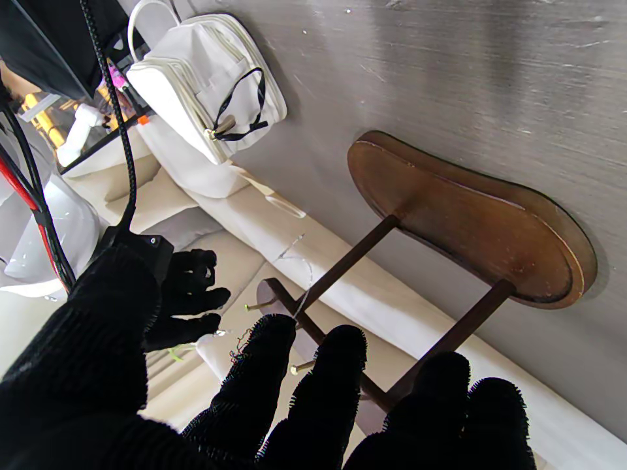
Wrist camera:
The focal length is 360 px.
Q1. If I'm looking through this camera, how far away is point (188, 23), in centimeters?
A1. 38.8cm.

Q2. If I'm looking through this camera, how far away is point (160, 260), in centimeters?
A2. 25.9cm.

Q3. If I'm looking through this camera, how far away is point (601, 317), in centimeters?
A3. 27.0cm.

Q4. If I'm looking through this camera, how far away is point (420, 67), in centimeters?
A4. 24.0cm.

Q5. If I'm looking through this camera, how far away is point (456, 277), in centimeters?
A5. 40.5cm.

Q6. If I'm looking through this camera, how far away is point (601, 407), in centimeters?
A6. 35.5cm.

